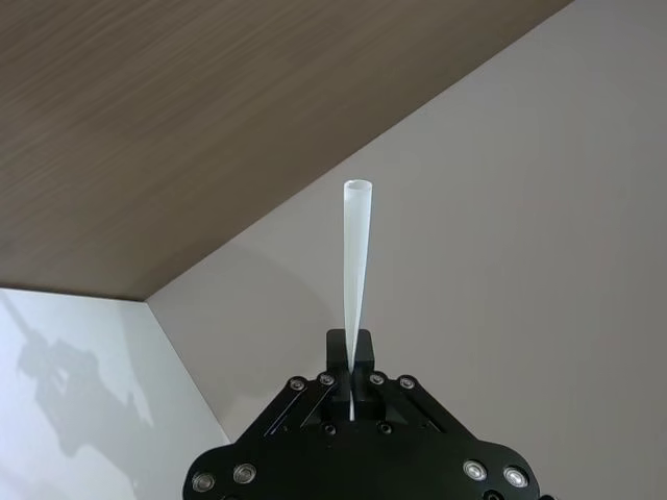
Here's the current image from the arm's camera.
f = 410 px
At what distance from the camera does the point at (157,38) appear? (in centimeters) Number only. 29.7
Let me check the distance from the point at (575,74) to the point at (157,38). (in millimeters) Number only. 569
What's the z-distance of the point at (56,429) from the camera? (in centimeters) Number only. 39.4
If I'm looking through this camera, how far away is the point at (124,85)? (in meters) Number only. 0.315
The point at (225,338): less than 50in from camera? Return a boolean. True
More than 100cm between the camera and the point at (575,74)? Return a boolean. False
